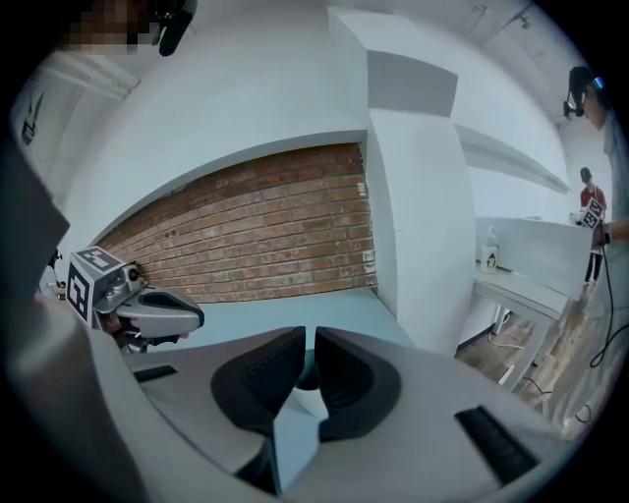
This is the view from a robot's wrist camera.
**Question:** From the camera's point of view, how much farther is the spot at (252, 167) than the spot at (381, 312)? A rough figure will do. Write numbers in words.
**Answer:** Fourteen centimetres

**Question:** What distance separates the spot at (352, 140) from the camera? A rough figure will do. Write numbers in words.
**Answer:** Fifty-two centimetres

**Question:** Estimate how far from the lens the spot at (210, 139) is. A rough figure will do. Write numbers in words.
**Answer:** Forty-five centimetres

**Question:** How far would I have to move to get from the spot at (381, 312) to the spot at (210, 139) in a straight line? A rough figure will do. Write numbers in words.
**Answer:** Ninety-four centimetres

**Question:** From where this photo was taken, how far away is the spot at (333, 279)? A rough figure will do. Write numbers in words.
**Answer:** Sixty-seven centimetres

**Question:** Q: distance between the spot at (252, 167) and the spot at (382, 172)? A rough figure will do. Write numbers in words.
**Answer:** Fifty-five centimetres

